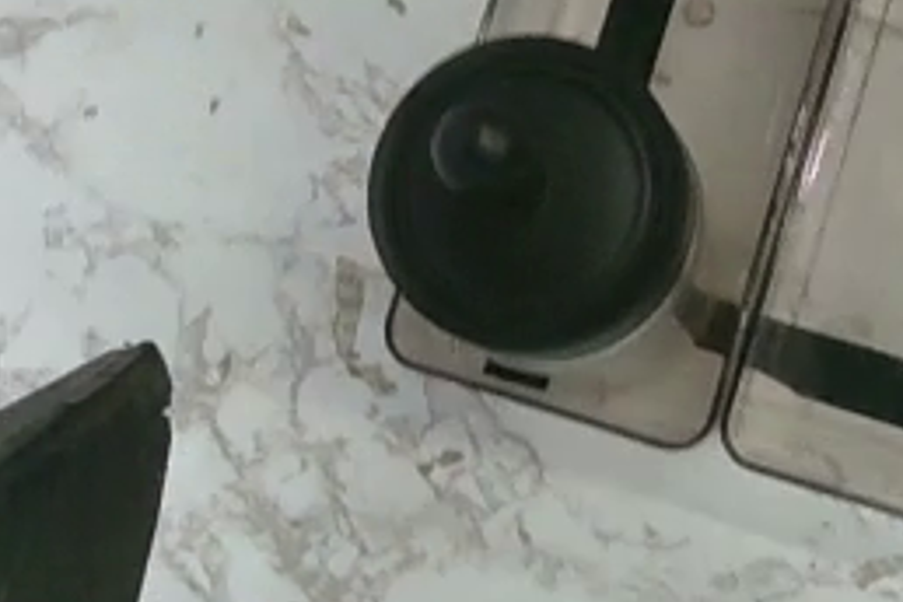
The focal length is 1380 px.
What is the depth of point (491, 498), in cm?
36.3
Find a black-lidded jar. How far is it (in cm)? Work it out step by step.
Location: (533, 190)
Edges: (377, 159), (696, 239)
Size in the image = √((696 − 377)² + (239 − 159)²) = 329 px
Actual size ≈ 6.3 cm
Depth = focal length × actual size / size in the image = 1380 × 6.3 / 329 = 26.4 cm
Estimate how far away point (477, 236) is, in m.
0.258
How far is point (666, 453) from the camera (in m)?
0.359
